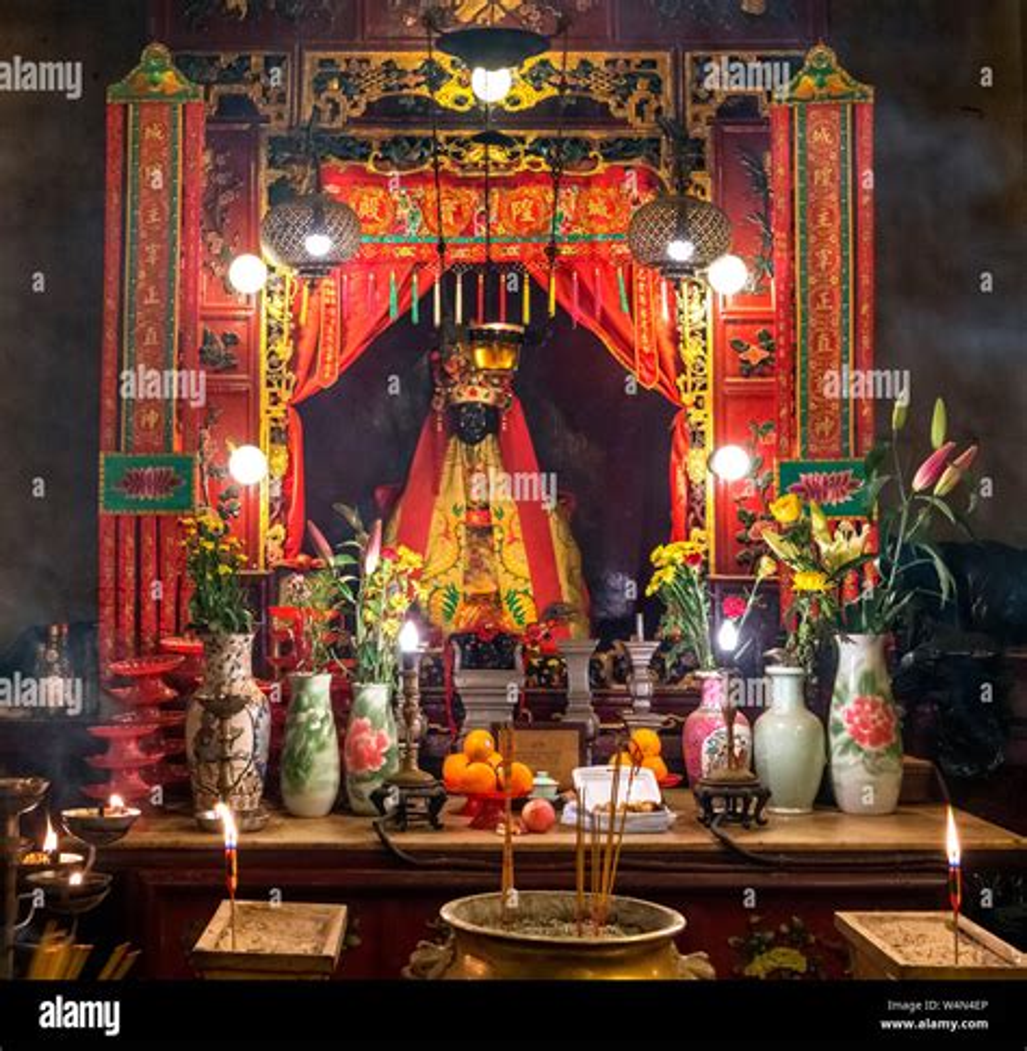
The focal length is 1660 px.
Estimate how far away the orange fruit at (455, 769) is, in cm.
419.7
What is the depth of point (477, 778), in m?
4.08
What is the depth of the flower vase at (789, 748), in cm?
417.2
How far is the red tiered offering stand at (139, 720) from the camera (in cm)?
437.5
